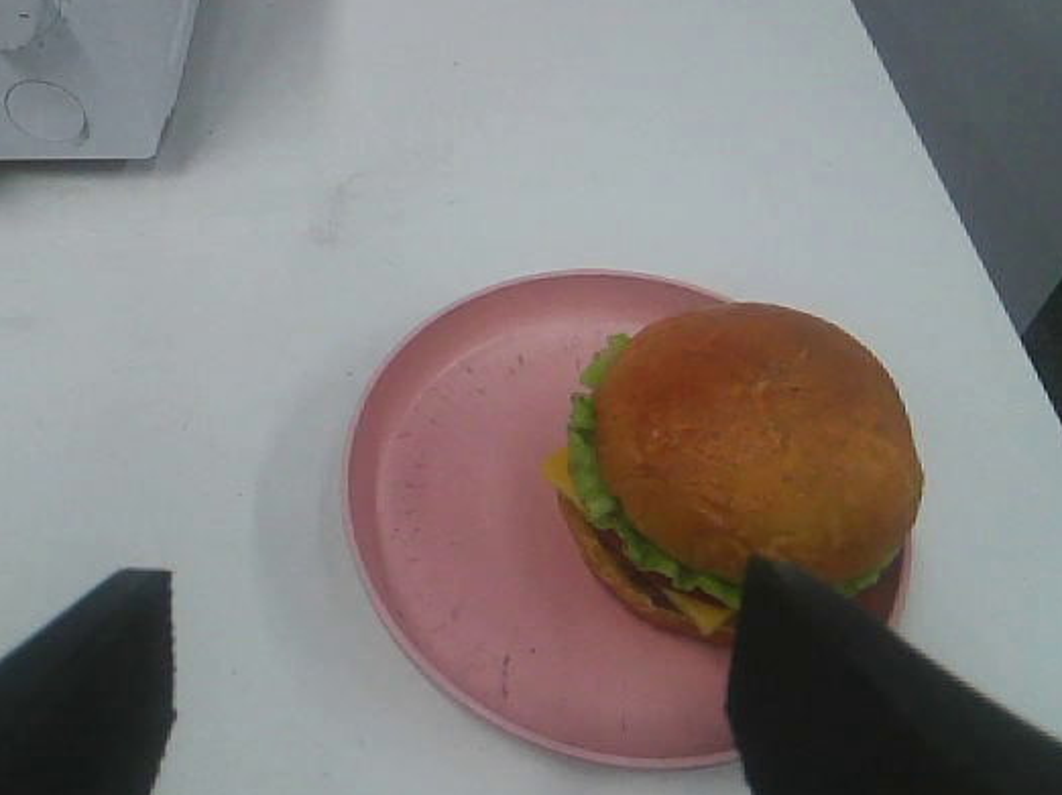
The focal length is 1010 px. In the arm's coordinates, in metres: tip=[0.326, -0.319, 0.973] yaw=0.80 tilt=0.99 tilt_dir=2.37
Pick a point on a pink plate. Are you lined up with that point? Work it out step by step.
Pink plate: at (454, 517)
Spot straight below the gripper: below the picture
Error right in the picture ≈ 0.008 m
Error up in the picture ≈ 0.140 m
Picture right, in the arm's axes = (cos(yaw), sin(yaw)) = (cos(0.80), sin(0.80)) = (0.697, 0.717)
Picture up, in the arm's axes = (-sin(yaw), cos(yaw)) = (-0.717, 0.697)
Move = error right × picture right + error up × picture up = 0.008 × (0.697, 0.717) + 0.140 × (-0.717, 0.697) = (-0.095, 0.103) m
Target = tip + move = (0.326, -0.319) + (-0.095, 0.103) = (0.231, -0.216) m
Length of the move = √((-0.095)² + 0.103²) = 0.140 m
Lined up (within 0.02 m)? 0.140 ≥ 0.02, so no
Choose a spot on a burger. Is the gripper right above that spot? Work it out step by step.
Burger: at (749, 446)
Spot straight below the gripper: below the picture
Error right in the picture ≈ 0.095 m
Error up in the picture ≈ 0.116 m
Picture right, in the arm's axes = (cos(yaw), sin(yaw)) = (cos(0.80), sin(0.80)) = (0.697, 0.717)
Picture up, in the arm's axes = (-sin(yaw), cos(yaw)) = (-0.717, 0.697)
Move = error right × picture right + error up × picture up = 0.095 × (0.697, 0.717) + 0.116 × (-0.717, 0.697) = (-0.017, 0.149) m
Target = tip + move = (0.326, -0.319) + (-0.017, 0.149) = (0.309, -0.170) m
Length of the move = √((-0.017)² + 0.149²) = 0.150 m
Lined up (within 0.02 m)? 0.150 ≥ 0.02, so no
